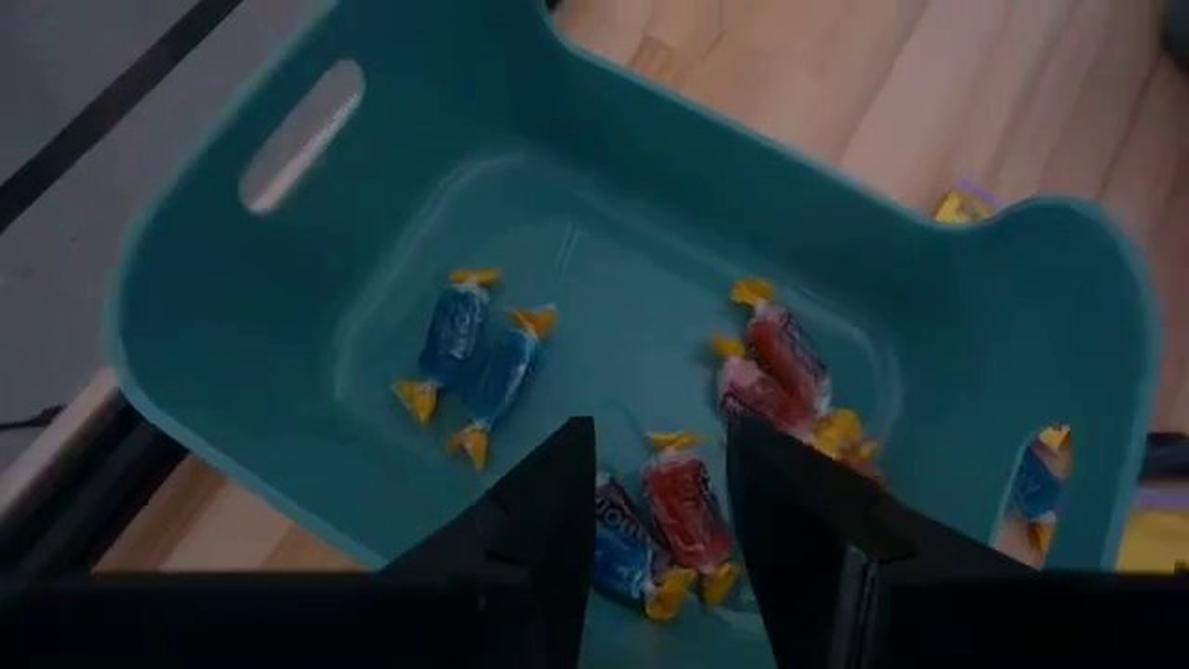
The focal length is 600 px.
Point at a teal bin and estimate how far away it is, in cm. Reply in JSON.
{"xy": [517, 160], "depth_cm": 21.6}
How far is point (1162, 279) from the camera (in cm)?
22.5
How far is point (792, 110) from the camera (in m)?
0.24
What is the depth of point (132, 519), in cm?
17.9
